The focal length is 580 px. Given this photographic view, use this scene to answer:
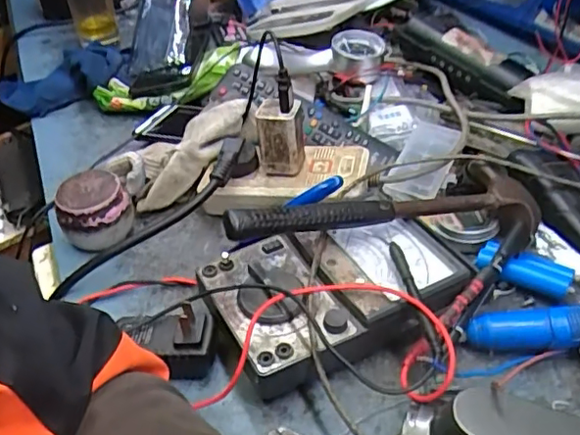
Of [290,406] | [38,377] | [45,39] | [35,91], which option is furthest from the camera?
[45,39]

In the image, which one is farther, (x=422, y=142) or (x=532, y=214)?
(x=422, y=142)

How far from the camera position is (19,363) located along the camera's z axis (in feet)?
0.76

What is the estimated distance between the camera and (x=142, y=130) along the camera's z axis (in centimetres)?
63.1

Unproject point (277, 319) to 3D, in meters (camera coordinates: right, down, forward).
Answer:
(-0.008, 0.068, 0.386)

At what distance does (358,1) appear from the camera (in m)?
0.71

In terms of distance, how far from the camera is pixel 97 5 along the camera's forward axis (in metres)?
0.83

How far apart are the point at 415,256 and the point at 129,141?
0.36 m

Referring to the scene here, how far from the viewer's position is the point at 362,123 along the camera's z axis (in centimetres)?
57.9

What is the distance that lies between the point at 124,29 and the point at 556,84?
2.205 ft

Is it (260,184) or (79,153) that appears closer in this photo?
(260,184)

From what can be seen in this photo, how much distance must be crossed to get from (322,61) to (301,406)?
389 millimetres

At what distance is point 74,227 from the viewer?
1.593 ft

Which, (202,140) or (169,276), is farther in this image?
(202,140)

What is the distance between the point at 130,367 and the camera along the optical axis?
30.4 cm

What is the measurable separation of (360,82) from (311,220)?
0.28 m

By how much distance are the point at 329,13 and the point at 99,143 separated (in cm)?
31.3

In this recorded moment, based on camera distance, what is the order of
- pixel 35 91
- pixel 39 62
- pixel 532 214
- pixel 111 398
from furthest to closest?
pixel 39 62 > pixel 35 91 > pixel 532 214 > pixel 111 398

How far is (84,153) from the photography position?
636mm

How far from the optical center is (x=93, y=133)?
0.67 meters

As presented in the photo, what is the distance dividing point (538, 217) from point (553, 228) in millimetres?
40

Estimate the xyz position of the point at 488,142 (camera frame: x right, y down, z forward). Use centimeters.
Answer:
(19.4, -7.3, 57.8)

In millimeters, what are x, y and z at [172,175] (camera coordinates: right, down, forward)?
(-109, -39, 541)
